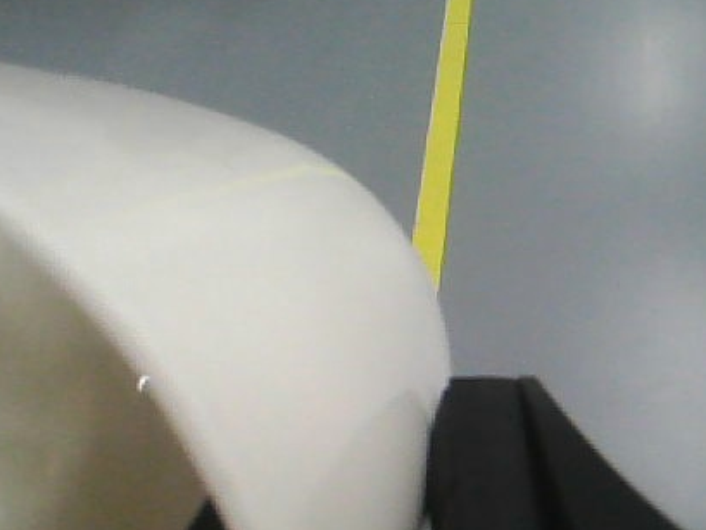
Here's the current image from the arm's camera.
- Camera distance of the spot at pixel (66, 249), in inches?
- The depth is 3.3 in.
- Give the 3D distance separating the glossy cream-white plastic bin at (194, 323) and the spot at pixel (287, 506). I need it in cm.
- My estimate is 2.1 cm.
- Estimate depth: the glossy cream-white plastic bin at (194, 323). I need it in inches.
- 3.6 in from the camera.
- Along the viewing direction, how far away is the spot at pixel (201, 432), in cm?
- Estimated at 8.3 cm.
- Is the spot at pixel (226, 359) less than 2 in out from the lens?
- no
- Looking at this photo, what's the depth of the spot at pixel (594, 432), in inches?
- Roughly 45.3 in from the viewpoint.
